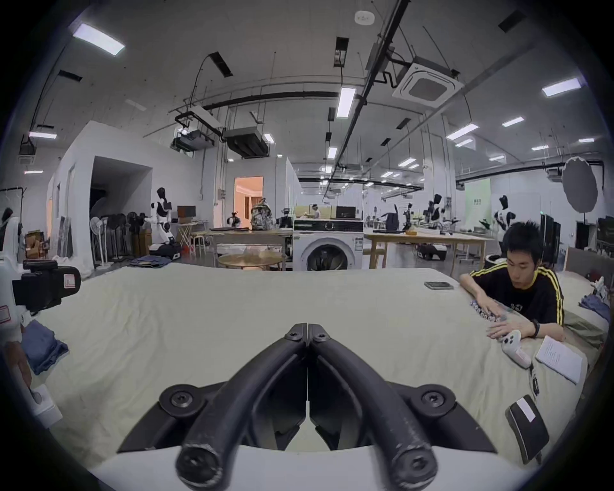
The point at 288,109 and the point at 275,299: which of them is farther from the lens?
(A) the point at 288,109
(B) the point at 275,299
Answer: (A) the point at 288,109
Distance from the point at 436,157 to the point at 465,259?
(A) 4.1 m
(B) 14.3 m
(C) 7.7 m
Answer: (A) 4.1 m
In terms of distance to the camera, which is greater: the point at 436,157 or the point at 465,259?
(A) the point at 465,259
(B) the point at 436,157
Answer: (B) the point at 436,157
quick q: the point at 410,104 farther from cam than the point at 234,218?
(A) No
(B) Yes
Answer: (B) Yes
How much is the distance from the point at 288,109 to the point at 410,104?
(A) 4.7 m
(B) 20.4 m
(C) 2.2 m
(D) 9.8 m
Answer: (A) 4.7 m
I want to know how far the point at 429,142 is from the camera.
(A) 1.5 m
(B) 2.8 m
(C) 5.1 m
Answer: (C) 5.1 m
